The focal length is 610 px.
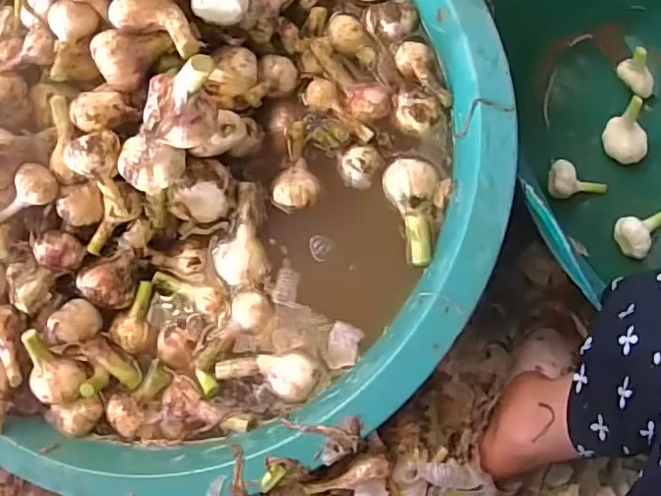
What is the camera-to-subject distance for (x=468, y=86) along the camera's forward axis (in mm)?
536

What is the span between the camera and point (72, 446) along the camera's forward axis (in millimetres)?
574

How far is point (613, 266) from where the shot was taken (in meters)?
0.676

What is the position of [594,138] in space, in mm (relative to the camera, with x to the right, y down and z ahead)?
(343, -146, 712)

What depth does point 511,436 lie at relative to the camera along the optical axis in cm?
55.3

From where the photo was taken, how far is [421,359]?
49.4cm

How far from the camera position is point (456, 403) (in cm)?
59.0

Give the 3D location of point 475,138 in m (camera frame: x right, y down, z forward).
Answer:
(0.134, -0.099, 0.530)

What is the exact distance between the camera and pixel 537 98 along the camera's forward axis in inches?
28.06

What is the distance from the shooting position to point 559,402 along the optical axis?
50.4 centimetres

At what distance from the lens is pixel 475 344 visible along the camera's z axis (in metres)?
0.649
